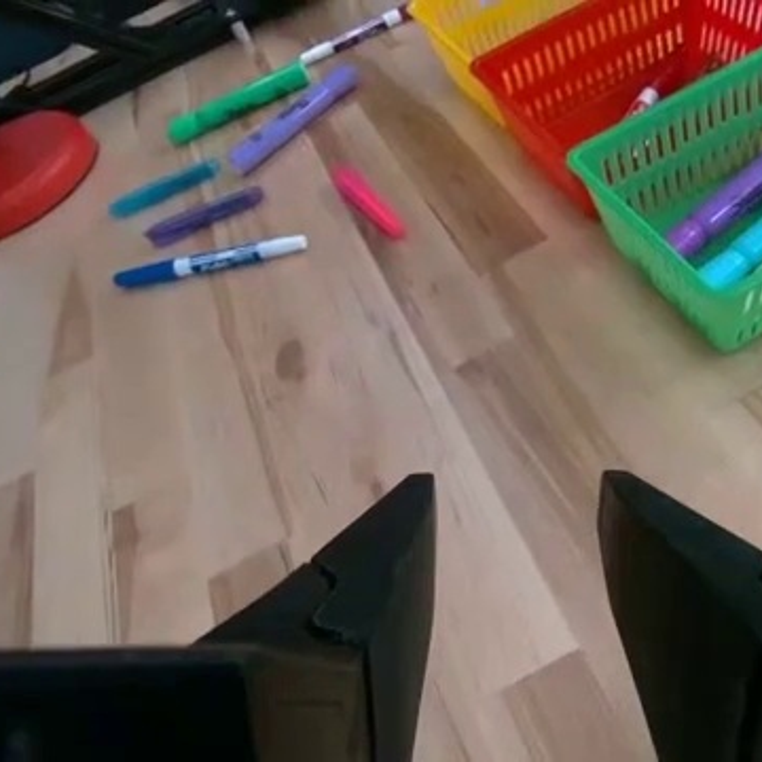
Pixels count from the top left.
How far is it, along the gripper's heading, from the fingertips to the yellow basket at <477, 34>?
=> about 17.1 inches
Looking at the image, how far left or right of the fingertips is the red basket at <566, 75>?
=> 2.1 inches to the right
How deep is the red basket at <566, 75> relative to the fingertips, in the gripper's pointing direction?
=> about 13.6 inches
Going by the picture from the wrist, should the gripper shift up or shift down to point at the yellow basket at <477, 34>?
=> up
In the gripper's frame of reference, is the red basket at <566, 75> up or down from the jaws' axis, and how much?
=> 3.3 inches up
